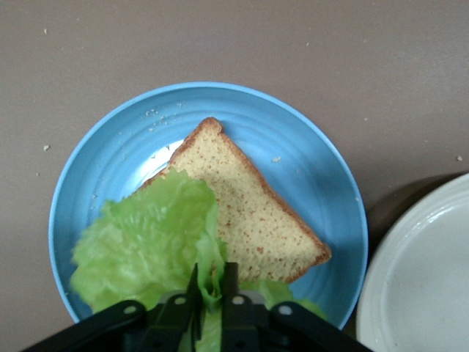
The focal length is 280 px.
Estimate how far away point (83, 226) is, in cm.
19.4
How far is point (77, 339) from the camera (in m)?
0.09
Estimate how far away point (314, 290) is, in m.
0.19
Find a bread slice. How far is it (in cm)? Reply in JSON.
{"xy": [272, 245], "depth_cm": 17.8}
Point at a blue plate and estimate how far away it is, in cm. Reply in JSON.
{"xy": [133, 143], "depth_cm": 19.3}
